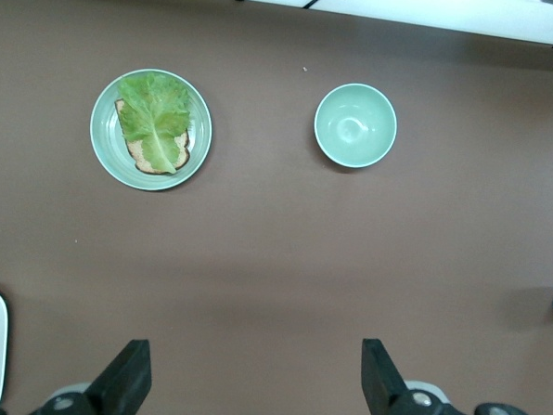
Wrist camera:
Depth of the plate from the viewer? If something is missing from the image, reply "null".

60.2 centimetres

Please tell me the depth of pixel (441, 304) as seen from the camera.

65.1 centimetres

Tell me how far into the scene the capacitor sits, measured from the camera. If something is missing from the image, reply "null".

null

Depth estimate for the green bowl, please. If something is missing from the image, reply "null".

61.8 centimetres

